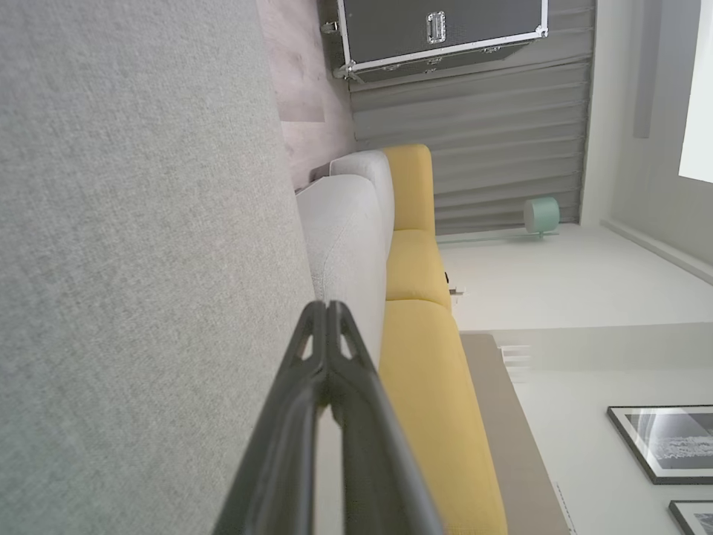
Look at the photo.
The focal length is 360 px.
The range from the camera to the spot at (407, 59) is 225.6 cm.
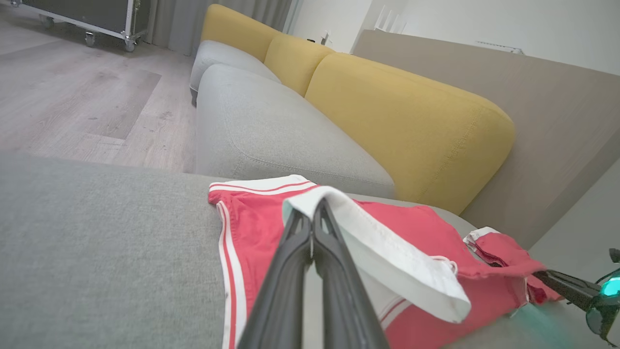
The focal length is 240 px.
The range from the camera to the spot at (256, 271) is 20.1 cm.
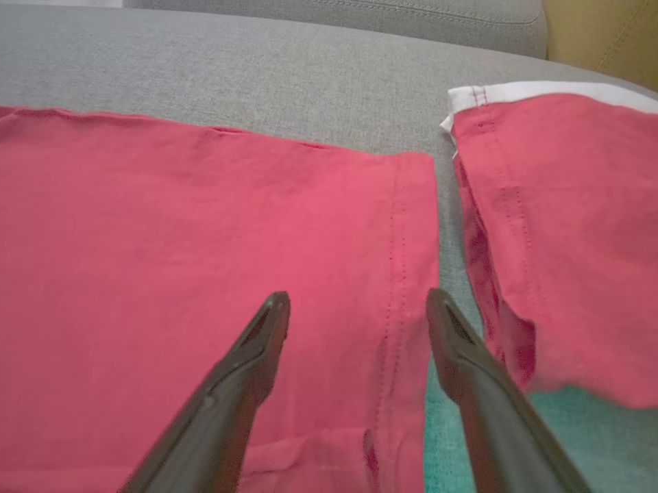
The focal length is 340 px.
The range from the camera to the spot at (275, 334) is 8.8 cm.
